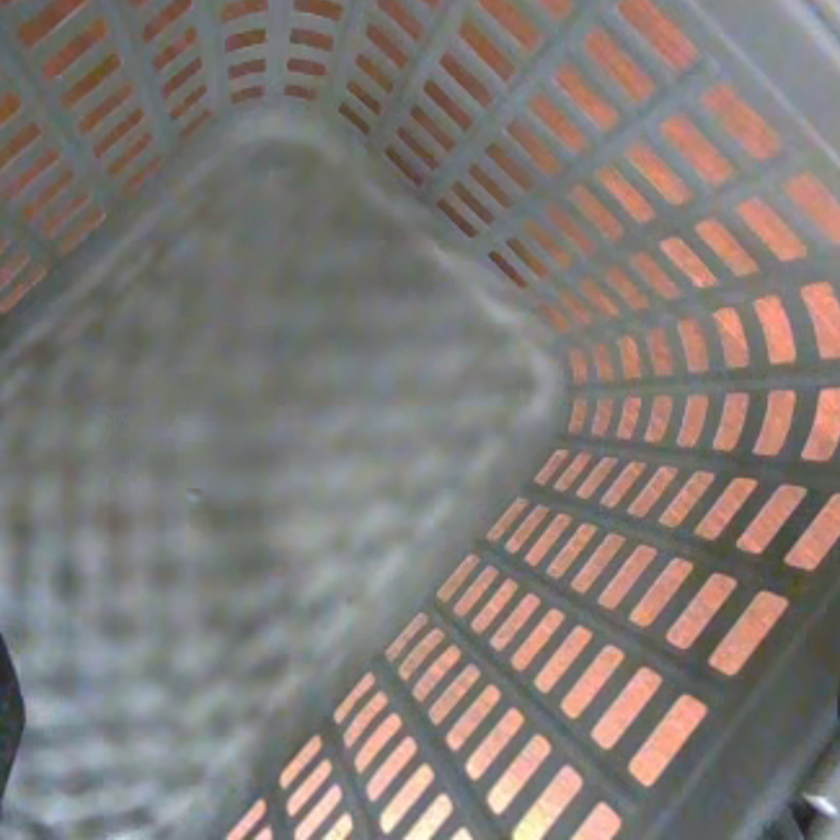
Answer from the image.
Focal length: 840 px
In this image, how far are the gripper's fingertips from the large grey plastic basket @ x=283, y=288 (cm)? Approx. 33.2 centimeters.
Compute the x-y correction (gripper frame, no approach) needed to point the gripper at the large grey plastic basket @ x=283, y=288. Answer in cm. 7.6 centimeters left, 6.9 centimeters down.
